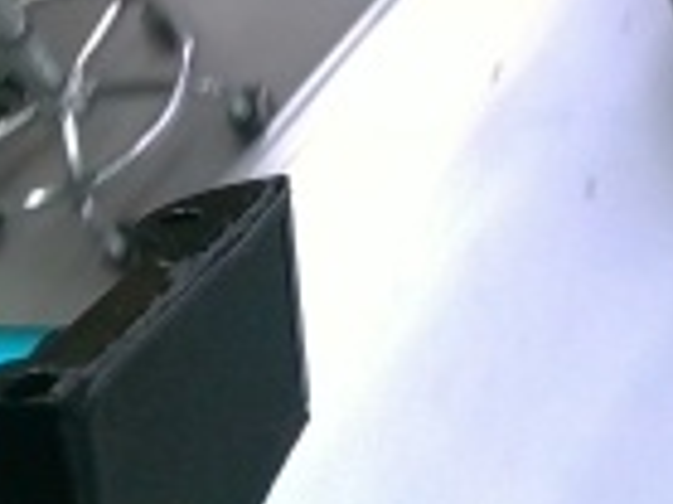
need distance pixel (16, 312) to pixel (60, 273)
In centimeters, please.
6 cm
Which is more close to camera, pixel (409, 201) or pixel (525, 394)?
pixel (525, 394)
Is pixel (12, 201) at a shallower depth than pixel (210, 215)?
nope
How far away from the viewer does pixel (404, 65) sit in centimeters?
51 cm
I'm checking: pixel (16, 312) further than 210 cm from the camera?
nope
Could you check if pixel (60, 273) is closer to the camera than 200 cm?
yep
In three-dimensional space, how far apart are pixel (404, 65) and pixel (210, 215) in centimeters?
42 cm
